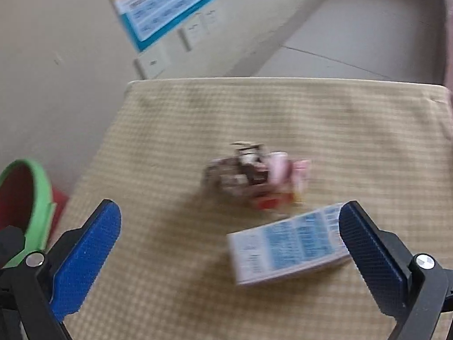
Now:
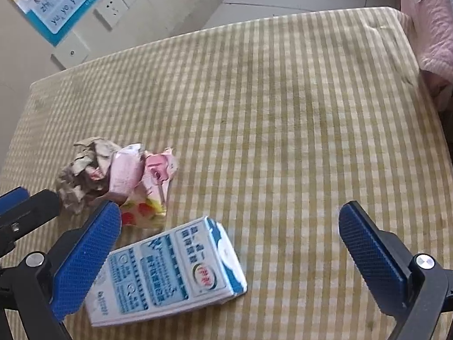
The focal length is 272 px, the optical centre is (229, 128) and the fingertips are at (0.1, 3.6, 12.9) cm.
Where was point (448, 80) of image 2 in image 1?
out of view
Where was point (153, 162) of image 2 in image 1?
[298, 166]
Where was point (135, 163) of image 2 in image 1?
[285, 165]
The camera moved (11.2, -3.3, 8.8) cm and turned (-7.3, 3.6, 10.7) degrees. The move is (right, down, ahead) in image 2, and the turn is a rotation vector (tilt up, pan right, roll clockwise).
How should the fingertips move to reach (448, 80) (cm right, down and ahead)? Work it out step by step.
In image 1: out of view, so can't triangulate
Depth by eye ~ 16.0 cm
Right of the camera ~ 17.4 cm
Down from the camera ~ -3.8 cm
From the fingertips = (right, down, depth) - fingertips = (17.4, -3.8, 16.0) - (0.1, 3.6, 12.9) = (17.3, -7.4, 3.1) cm
Between the fingers? no
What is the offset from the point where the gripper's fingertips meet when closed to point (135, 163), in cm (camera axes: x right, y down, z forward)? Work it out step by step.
In image 1: (285, 165)
Lens distortion: small
Without the rotation = (285, 165) rotated by (7.3, -3.6, -10.7) degrees = (270, 121)
Disparity in x = 270 - 135 = 135 px
Pixels from centre = 270 - 229 = 41 px
Depth = (focal length * move right - pixels from centre * move ahead) / disparity = (272 * 11.2 - 41 * 8.8) / 135 = (3046.4 - 360.8) / 135 = 2685.6 / 135 = 19.9 cm
Right of the camera ~ -7.2 cm
Down from the camera ~ 2.6 cm
From the fingertips = (right, down, depth) - fingertips = (-7.2, 2.6, 19.9) - (0.1, 3.6, 12.9) = (-7.3, -1.0, 7.0) cm
Between the fingers? no
